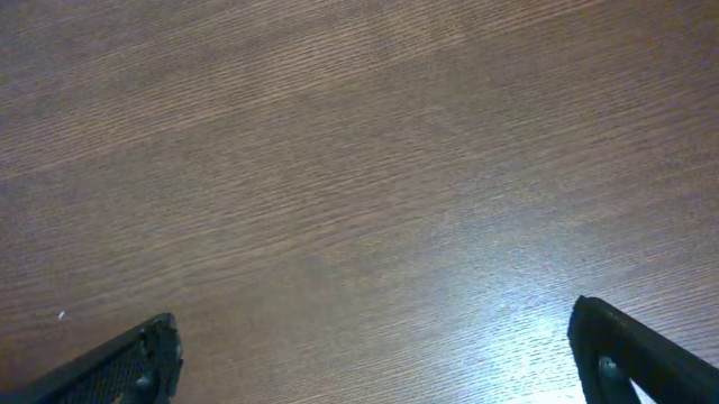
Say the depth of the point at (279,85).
About 24 cm.

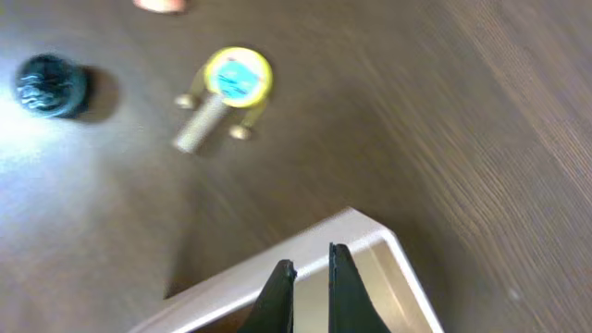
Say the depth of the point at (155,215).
About 26 cm.

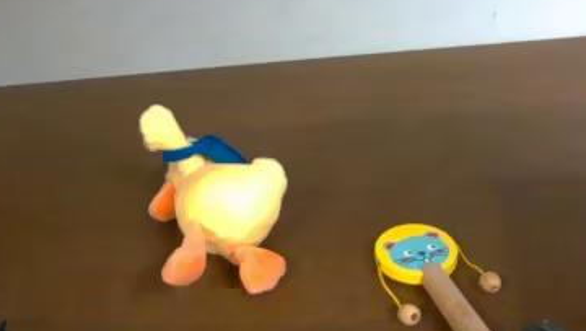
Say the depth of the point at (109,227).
About 40 cm.

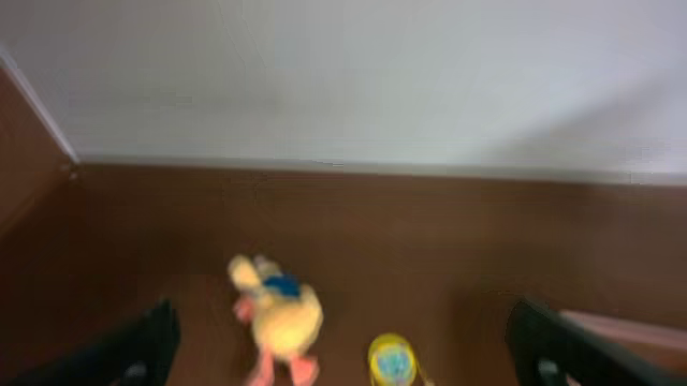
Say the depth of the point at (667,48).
About 46 cm.

